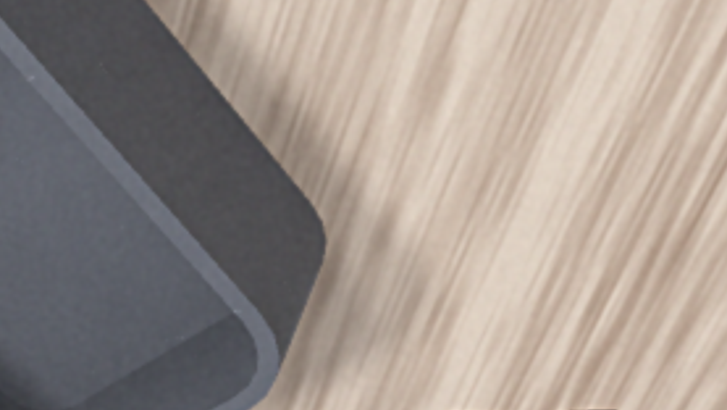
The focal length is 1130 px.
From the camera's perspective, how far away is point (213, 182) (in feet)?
1.23

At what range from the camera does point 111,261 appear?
0.45 metres

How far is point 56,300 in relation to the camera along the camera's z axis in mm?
461

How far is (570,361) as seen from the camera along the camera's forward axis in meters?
0.44

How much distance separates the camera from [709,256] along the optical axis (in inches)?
16.00
